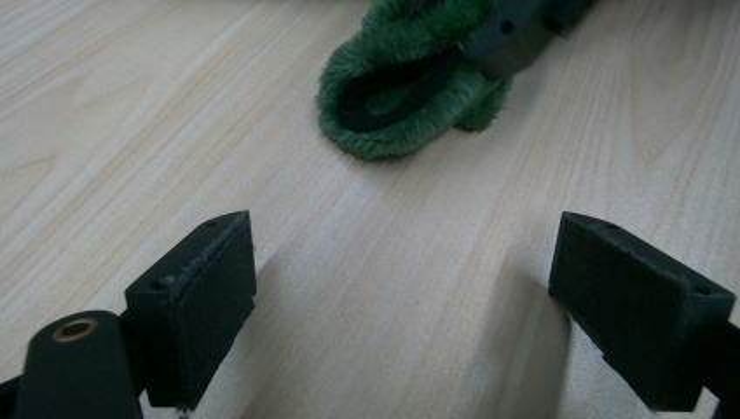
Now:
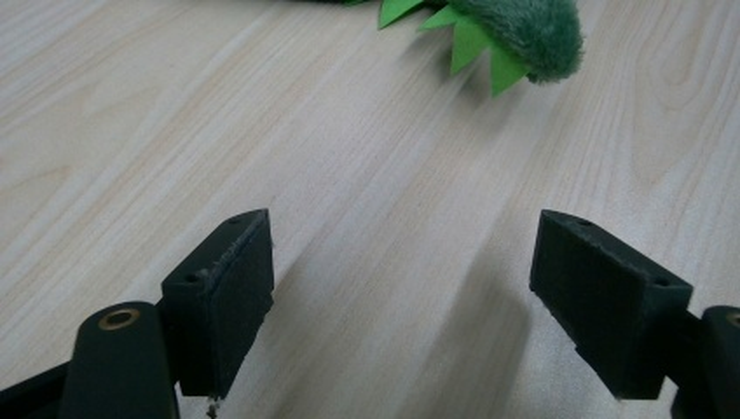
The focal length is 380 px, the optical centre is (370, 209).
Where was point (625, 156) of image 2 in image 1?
[625, 131]
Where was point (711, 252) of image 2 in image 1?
[720, 223]
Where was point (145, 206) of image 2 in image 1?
[135, 193]
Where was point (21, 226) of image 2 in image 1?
[5, 215]
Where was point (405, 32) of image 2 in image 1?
hidden
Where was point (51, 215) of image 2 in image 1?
[37, 204]
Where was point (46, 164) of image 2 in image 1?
[33, 154]
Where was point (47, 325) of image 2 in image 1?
[30, 314]
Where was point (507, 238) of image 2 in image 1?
[509, 214]
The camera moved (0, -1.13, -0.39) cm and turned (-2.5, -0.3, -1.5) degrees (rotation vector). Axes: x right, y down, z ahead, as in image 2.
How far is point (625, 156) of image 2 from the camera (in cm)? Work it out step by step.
Same point in image 1: (625, 131)
Lens distortion: small
Corrected for the turn = (625, 131) rotated by (2.5, 0.3, 1.5) degrees = (633, 120)
Shift in y = 120 - 156 = -36 px
Pixels from centre = 120 - 209 = -89 px
Depth = (focal length × move down - pixels from centre × move ahead) / shift = (380 × (-1.13) - (-89) × (-0.39)) / (-36) = (-429.4 - 34.71) / (-36) = -464.11 / (-36) = 12.9 cm
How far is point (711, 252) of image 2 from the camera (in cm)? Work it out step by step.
Same point in image 1: (720, 223)
Lens distortion: small
Corrected for the turn = (720, 223) rotated by (2.5, 0.3, 1.5) degrees = (723, 216)
Shift in y = 216 - 252 = -36 px
Pixels from centre = 216 - 209 = 7 px
Depth = (focal length × move down - pixels from centre × move ahead) / shift = (380 × (-1.13) - 7 × (-0.39)) / (-36) = (-429.4 - (-2.73)) / (-36) = -426.67 / (-36) = 11.9 cm
